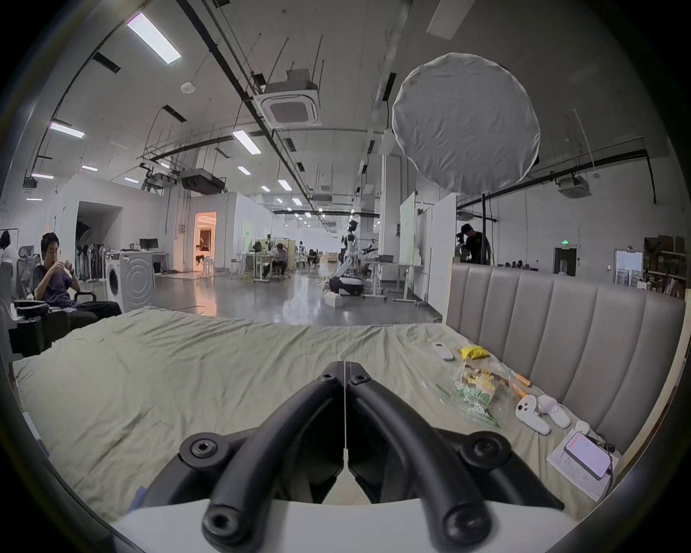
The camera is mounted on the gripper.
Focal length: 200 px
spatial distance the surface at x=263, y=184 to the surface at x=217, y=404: 8.30 m
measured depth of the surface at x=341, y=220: 7.18 m
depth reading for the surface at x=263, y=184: 7.09 m
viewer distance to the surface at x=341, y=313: 2.98 m
